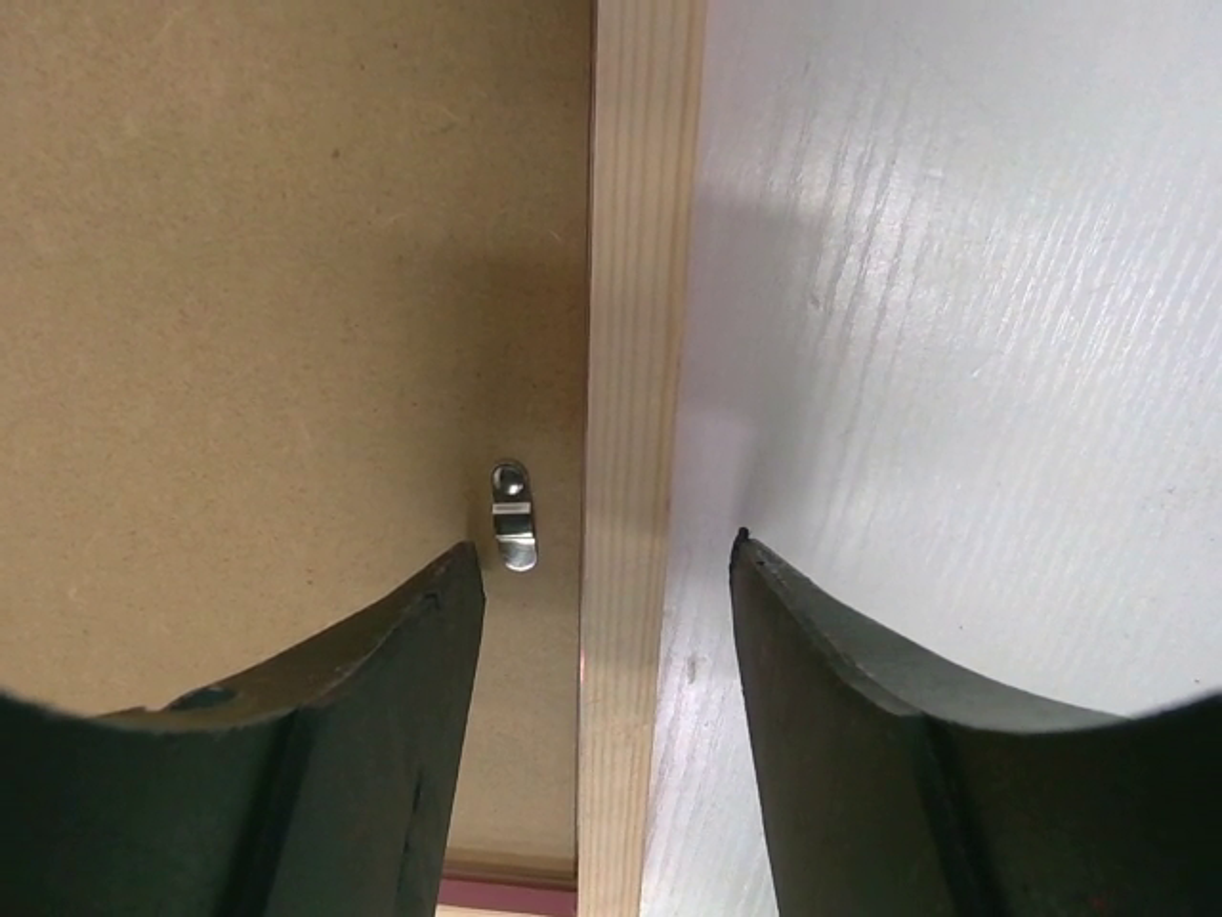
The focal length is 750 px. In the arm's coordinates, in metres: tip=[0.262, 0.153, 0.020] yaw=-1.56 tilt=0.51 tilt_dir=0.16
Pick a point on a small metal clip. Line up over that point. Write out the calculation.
Small metal clip: at (510, 482)
Spot straight below the gripper: (604, 549)
Offset right in the image ≈ -0.020 m
Offset up in the image ≈ 0.012 m
Image right, in the arm's axes = (cos(yaw), sin(yaw)) = (cos(-1.56), sin(-1.56)) = (0.011, -1.000)
Image up, in the arm's axes = (-sin(yaw), cos(yaw)) = (1.000, 0.011)
Move = offset right × image right + offset up × image up = -0.020 × (0.011, -1.000) + 0.012 × (1.000, 0.011) = (0.012, 0.020) m
Goal = tip + move = (0.262, 0.153) + (0.012, 0.020) = (0.274, 0.173) m
Length of the move = √(0.012² + 0.020²) = 0.023 m
Lined up before the move (within 0.02 m)? 0.023 ≥ 0.02, so no
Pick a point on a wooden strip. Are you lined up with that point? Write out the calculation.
Wooden strip: at (652, 42)
Spot straight below the gripper: (604, 549)
Offset right in the image ≈ 0.010 m
Offset up in the image ≈ 0.094 m
Image right, in the arm's axes = (cos(yaw), sin(yaw)) = (cos(-1.56), sin(-1.56)) = (0.011, -1.000)
Image up, in the arm's axes = (-sin(yaw), cos(yaw)) = (1.000, 0.011)
Move = offset right × image right + offset up × image up = 0.010 × (0.011, -1.000) + 0.094 × (1.000, 0.011) = (0.094, -0.009) m
Goal = tip + move = (0.262, 0.153) + (0.094, -0.009) = (0.356, 0.144) m
Length of the move = √(0.094² + (-0.009)²) = 0.094 m
Lined up (within 0.02 m)? 0.094 ≥ 0.02, so no
